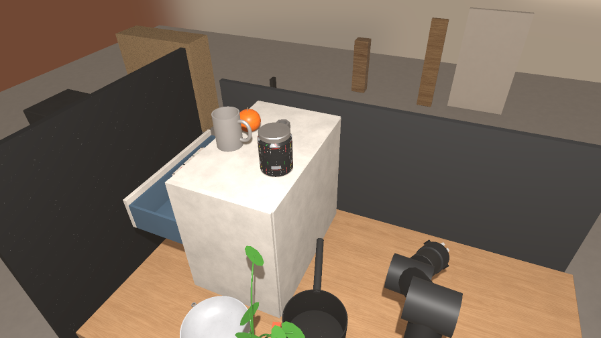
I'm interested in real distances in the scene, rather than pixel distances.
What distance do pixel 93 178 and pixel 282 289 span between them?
62.7cm

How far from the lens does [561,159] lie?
1101mm

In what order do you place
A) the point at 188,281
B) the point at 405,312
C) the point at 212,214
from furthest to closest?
the point at 188,281 → the point at 212,214 → the point at 405,312

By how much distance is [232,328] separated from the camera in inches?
42.26

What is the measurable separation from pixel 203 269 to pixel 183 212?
22.1 cm

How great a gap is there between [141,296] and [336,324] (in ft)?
1.93

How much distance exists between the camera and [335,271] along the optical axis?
1226 millimetres

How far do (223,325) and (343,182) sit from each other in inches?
26.70

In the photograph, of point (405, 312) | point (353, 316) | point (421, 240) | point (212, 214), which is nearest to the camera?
point (405, 312)

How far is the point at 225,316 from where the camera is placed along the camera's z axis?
43.40 inches

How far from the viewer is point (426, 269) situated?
955 millimetres

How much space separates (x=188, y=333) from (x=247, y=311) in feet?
0.91

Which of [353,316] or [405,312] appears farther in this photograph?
[353,316]

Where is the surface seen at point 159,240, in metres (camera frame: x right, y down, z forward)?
(-0.532, 0.269, 1.450)

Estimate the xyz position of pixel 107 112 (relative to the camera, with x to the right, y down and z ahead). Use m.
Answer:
(-0.552, -0.162, 1.102)

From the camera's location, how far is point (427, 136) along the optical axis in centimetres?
123.1

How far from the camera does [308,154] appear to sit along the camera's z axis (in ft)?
3.41

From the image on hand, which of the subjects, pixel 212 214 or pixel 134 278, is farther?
pixel 134 278

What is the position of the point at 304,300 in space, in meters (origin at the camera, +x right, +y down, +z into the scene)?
(0.010, 0.367, 1.079)

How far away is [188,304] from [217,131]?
1.730 ft

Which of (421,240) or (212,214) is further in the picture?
(421,240)

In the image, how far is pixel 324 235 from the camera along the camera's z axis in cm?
134.8

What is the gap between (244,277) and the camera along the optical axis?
105.2 cm
